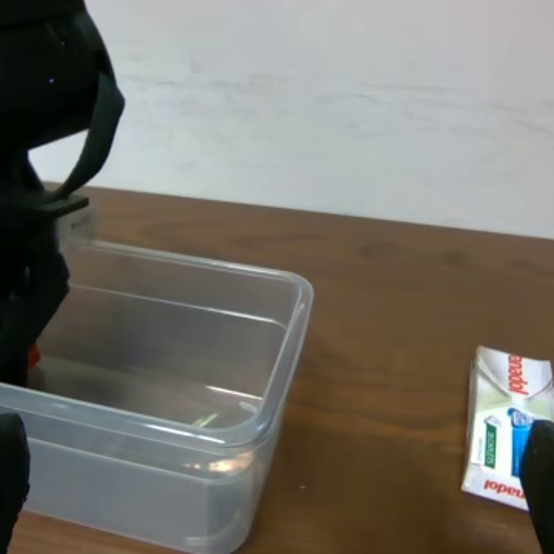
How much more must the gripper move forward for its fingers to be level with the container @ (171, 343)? Estimated 8.5 inches.
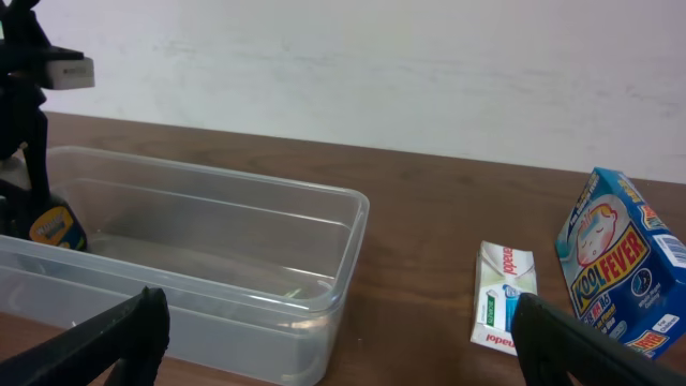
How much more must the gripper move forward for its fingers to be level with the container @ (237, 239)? Estimated 8.8 inches.
